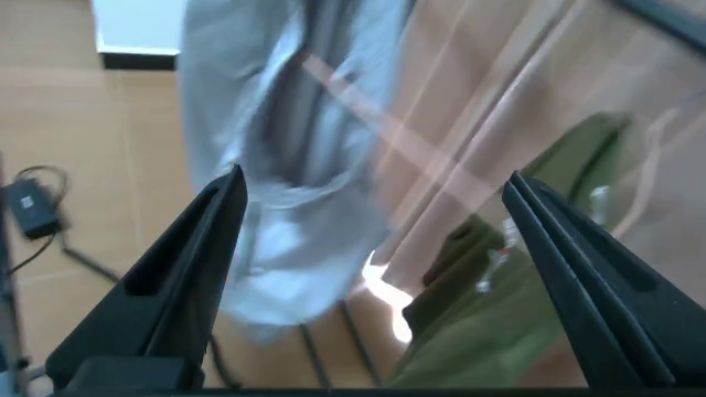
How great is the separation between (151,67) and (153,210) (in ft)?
2.947

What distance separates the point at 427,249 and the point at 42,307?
113.2 cm

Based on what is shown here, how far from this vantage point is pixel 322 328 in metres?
1.144

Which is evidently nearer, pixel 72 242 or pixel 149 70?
pixel 72 242

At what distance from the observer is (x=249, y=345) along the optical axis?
3.475 feet

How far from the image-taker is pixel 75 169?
1.321 metres

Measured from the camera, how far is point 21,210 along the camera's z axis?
3.642 feet

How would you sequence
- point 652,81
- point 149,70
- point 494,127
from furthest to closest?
point 149,70
point 494,127
point 652,81

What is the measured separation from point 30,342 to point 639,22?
1528mm

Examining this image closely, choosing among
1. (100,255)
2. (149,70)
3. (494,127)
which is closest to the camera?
(494,127)

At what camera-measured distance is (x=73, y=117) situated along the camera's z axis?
146.7 cm

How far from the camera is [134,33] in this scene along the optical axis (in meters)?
1.692

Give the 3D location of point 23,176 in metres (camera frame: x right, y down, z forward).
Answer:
(-1.155, -0.076, 1.250)

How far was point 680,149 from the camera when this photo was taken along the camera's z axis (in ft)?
1.834

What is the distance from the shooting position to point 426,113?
958 mm

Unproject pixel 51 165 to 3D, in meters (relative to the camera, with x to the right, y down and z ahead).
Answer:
(-1.103, -0.120, 1.304)

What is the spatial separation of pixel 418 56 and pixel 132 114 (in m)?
1.291

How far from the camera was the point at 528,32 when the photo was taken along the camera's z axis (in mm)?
692

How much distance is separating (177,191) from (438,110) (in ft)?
3.333

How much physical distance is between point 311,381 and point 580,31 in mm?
1056

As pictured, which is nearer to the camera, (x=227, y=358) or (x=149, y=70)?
(x=227, y=358)

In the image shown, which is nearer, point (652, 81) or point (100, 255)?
point (652, 81)

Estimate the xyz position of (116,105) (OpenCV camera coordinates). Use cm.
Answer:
(-103.0, -41.1, 156.3)
